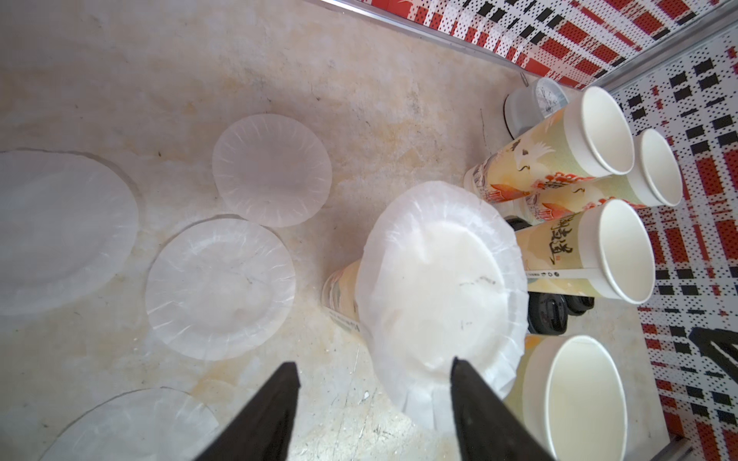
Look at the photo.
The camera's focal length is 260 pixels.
Prompt: how far behind point (597, 430), depth-wise, is point (226, 25), in centimeters? A rough figure will do. Answer in JSON.
Response: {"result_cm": 10}

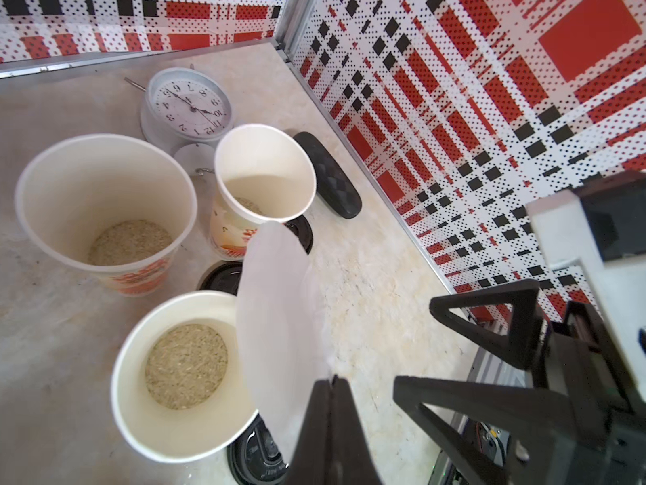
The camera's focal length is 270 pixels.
Prompt: how far behind point (43, 33), depth-wise, is point (557, 178), in centimeters? A rough figure will do. Answer in JSON.
Response: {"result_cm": 7}

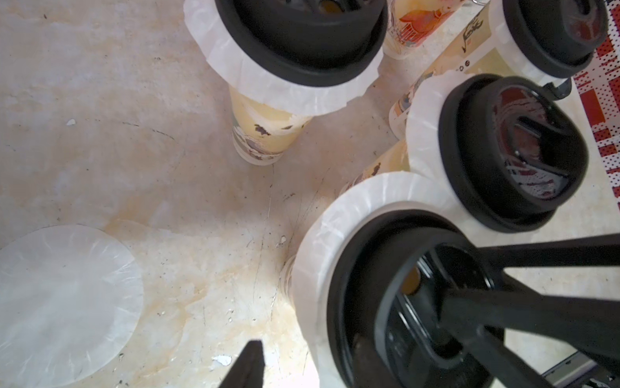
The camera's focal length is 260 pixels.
Prompt: how far behind point (415, 289), depth-wise, is point (60, 250), in centimeters? A rough figure will do. Answer in JSON.
Response: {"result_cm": 11}

